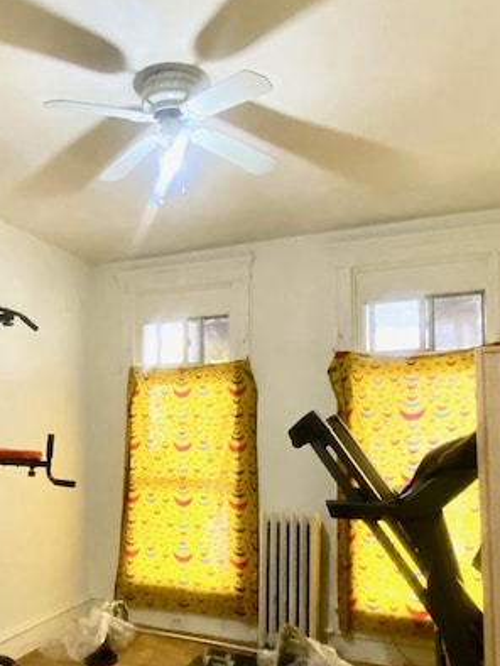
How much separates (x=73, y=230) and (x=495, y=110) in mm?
2305

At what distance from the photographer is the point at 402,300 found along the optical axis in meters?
3.63

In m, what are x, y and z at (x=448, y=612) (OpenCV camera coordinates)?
(0.71, 1.03, 2.01)

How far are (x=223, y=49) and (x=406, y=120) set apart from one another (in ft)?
2.93

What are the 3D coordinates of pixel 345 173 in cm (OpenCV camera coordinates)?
(43, -74, 299)

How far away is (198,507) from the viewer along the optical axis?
3.60 meters

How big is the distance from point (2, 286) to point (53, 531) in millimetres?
1606

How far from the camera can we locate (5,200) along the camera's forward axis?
3026 millimetres

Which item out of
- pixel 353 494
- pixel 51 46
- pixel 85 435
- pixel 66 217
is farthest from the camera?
pixel 85 435

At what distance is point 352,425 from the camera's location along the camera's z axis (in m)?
3.40

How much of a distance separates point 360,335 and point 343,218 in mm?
706

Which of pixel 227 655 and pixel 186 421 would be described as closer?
pixel 227 655

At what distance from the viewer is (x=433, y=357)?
3.34 m

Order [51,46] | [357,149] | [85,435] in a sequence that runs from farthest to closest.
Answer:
[85,435], [357,149], [51,46]

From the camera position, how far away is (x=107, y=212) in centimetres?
324

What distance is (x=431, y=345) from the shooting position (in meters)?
3.52

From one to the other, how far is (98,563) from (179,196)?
258 cm

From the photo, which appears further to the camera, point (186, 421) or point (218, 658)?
point (186, 421)

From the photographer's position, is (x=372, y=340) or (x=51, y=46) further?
(x=372, y=340)

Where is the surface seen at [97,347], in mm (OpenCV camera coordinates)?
(-1158, 134, 4063)

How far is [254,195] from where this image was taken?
10.4 ft

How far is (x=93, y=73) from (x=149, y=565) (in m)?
2.93

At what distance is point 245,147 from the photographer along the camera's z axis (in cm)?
221
